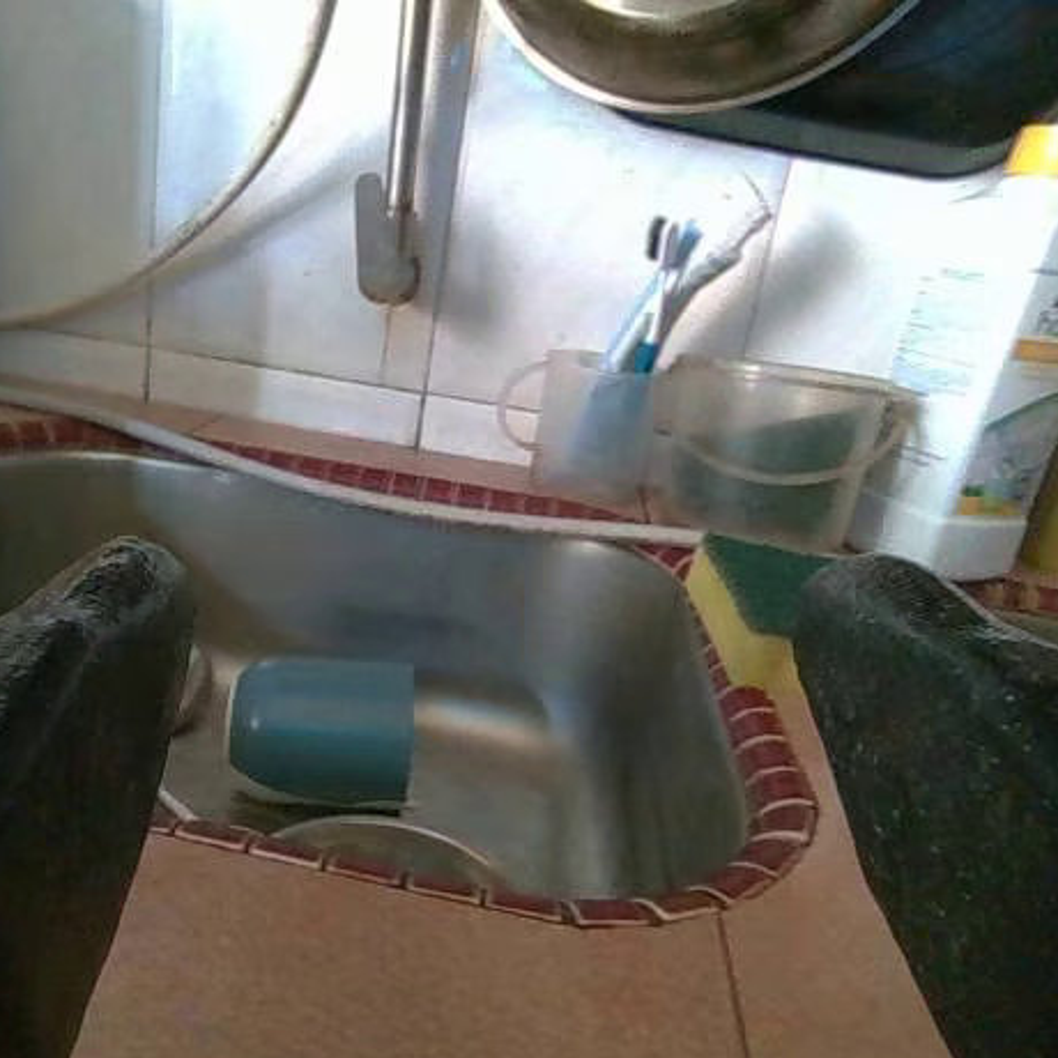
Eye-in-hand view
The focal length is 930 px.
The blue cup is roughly 4 in across.
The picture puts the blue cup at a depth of 18 in.
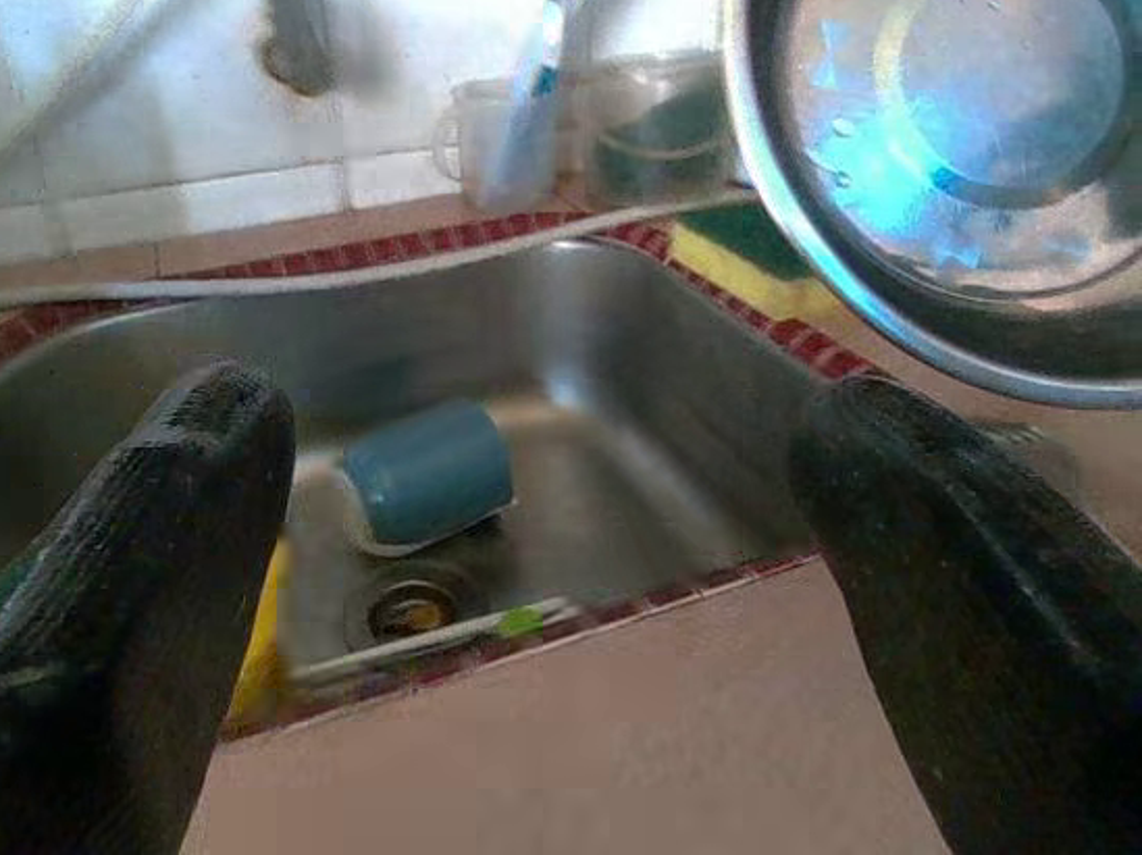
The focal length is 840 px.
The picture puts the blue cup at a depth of 19 in.
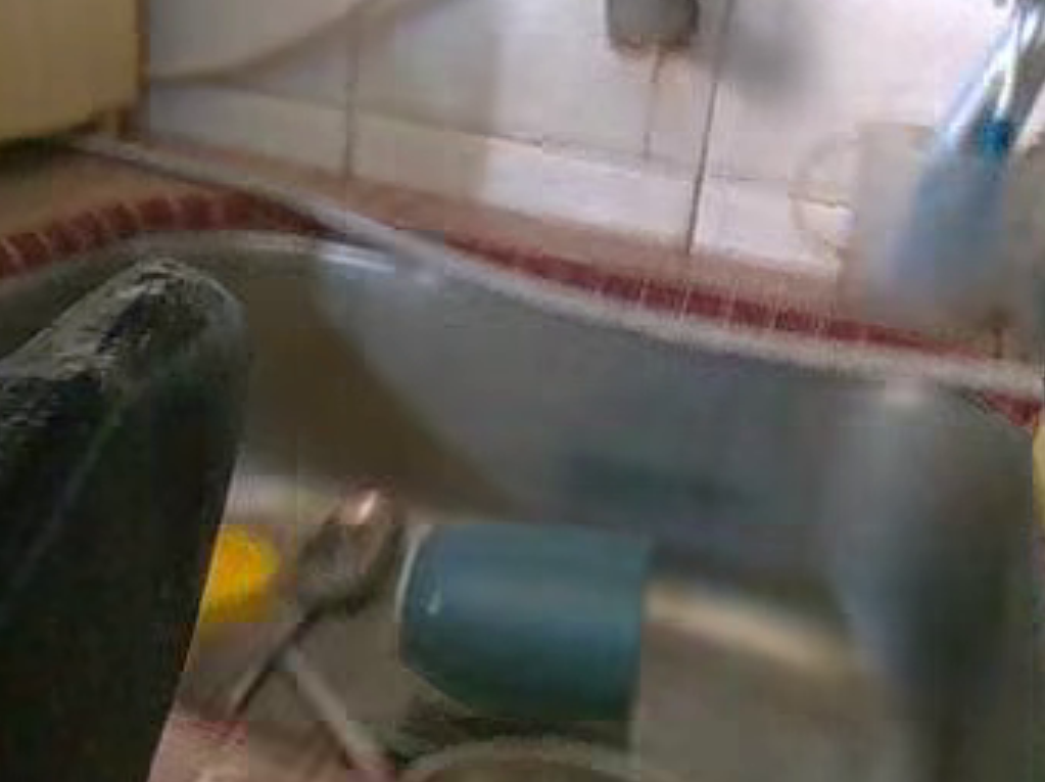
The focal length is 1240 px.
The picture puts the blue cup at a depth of 18 in.
